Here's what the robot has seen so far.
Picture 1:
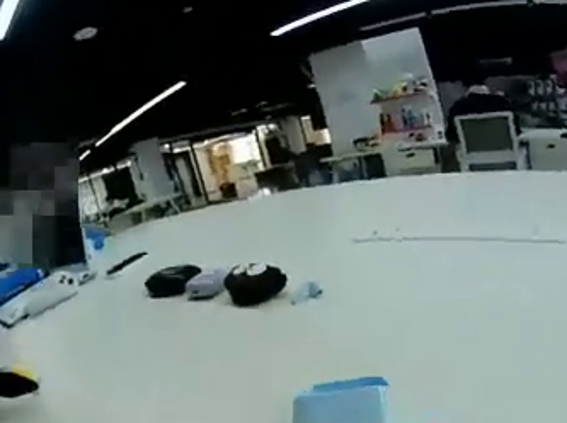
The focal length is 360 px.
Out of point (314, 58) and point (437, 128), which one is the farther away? I'd go with point (314, 58).
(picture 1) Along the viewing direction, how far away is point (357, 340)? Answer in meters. Its depth is about 0.24 m.
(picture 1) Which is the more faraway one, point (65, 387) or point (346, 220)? Probably point (346, 220).
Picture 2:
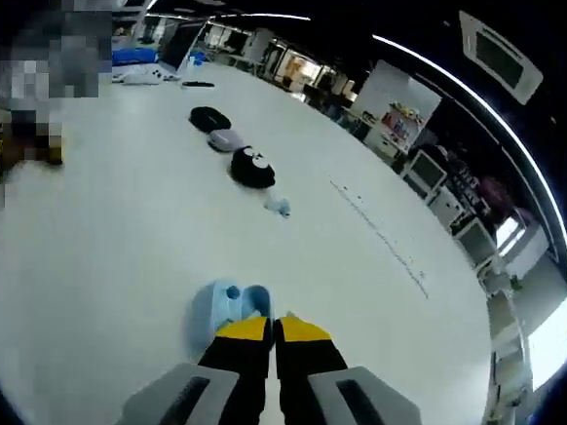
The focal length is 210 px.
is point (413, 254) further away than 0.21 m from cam Yes
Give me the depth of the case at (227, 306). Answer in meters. Around 0.11 m.
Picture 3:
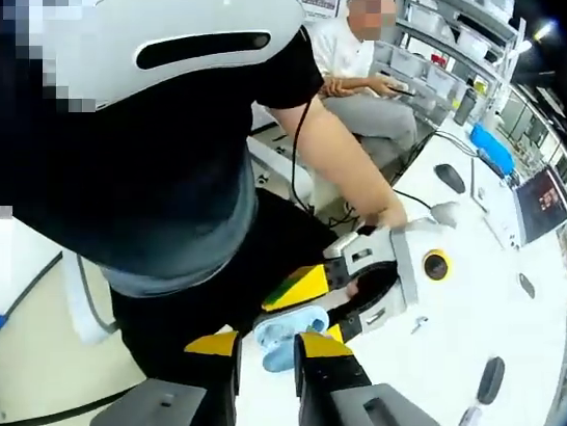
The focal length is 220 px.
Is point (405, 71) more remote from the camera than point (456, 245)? Yes
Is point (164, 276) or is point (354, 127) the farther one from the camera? My answer is point (354, 127).
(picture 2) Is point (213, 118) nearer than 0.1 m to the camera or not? No
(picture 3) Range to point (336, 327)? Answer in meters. The depth is 0.14 m.
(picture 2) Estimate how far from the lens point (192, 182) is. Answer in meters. 0.22 m or so.
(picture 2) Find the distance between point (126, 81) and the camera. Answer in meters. About 0.38 m from the camera.
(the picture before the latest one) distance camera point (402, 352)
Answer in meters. That's 0.17 m.
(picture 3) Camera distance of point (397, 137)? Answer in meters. Depth: 0.86 m.
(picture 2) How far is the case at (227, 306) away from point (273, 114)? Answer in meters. 0.58 m or so.
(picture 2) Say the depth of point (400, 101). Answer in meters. The camera is 2.97 m from point (400, 101).
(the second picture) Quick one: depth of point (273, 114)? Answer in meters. That's 0.57 m.
